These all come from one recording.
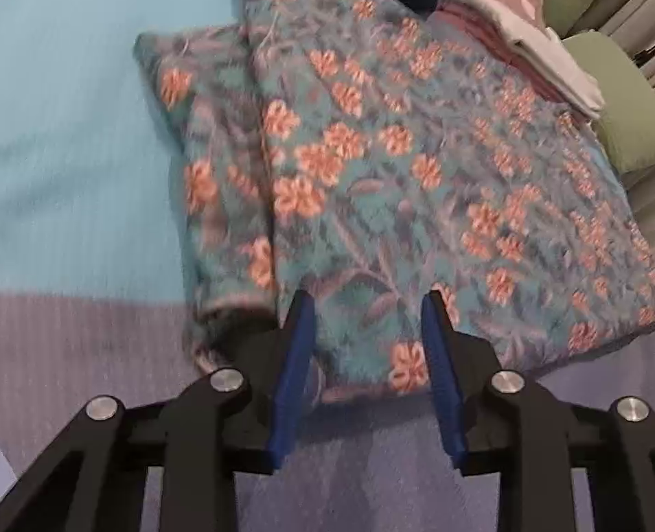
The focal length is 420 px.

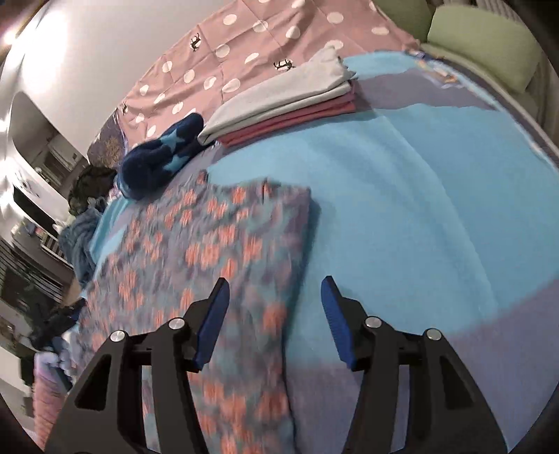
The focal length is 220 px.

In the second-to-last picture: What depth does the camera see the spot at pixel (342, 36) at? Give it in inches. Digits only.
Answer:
9.5
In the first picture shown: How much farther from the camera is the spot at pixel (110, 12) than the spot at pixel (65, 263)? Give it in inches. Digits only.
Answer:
2.1
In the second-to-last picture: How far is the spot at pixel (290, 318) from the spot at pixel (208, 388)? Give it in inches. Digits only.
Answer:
1.2
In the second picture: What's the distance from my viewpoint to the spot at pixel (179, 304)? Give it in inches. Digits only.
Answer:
6.8
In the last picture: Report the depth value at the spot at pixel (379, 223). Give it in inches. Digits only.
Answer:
5.3
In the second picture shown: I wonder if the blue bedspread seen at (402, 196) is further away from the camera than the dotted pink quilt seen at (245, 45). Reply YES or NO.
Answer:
NO.
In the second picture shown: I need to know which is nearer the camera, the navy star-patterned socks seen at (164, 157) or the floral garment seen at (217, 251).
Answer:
floral garment
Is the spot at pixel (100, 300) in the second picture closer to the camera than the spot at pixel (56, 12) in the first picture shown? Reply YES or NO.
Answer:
NO.
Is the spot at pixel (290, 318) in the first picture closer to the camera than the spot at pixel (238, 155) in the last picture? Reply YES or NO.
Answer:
YES.
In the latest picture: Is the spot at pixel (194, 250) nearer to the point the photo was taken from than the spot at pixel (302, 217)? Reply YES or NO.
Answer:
NO.
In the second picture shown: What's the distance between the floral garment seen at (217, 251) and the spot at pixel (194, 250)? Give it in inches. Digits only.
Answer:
1.3
